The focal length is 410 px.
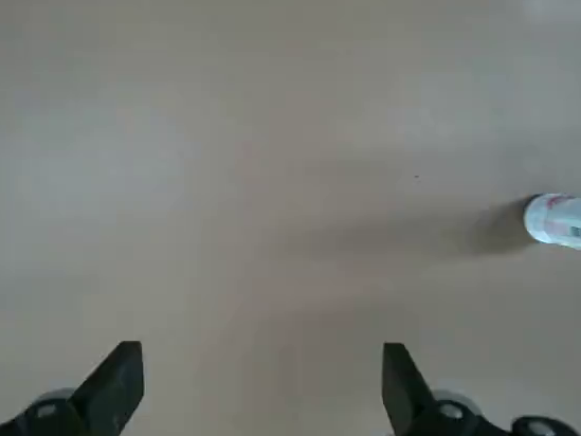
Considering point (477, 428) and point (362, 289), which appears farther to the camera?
point (362, 289)

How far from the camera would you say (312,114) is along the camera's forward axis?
51.4cm

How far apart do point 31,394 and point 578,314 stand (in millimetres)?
754

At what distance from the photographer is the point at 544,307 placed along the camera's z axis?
57.9 cm

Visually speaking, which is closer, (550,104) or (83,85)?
(83,85)

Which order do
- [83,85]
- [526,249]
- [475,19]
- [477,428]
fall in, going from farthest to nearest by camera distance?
[526,249]
[475,19]
[83,85]
[477,428]

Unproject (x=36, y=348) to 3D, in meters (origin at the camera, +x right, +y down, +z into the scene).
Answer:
(-0.323, 0.166, 0.517)

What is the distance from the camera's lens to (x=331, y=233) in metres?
0.535

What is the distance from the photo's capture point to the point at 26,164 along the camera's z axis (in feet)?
1.604

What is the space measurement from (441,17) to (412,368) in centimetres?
51.9

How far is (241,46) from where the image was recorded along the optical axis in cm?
49.5

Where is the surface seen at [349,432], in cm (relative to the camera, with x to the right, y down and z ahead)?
(8.3, 30.0, 57.3)

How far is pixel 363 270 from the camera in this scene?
0.546 m

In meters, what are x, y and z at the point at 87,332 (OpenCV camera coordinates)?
(-0.260, 0.147, 0.520)

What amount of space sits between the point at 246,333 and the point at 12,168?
353mm

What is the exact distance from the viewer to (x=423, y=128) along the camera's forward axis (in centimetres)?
53.0

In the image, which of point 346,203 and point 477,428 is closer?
point 477,428

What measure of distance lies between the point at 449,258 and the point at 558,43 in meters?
0.315

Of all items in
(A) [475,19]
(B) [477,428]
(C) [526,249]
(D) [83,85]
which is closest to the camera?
(B) [477,428]

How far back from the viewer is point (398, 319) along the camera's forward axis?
1.835 feet

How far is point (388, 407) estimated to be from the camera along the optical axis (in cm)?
13.1

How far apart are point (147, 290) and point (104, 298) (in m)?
0.055

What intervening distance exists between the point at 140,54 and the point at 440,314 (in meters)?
0.513
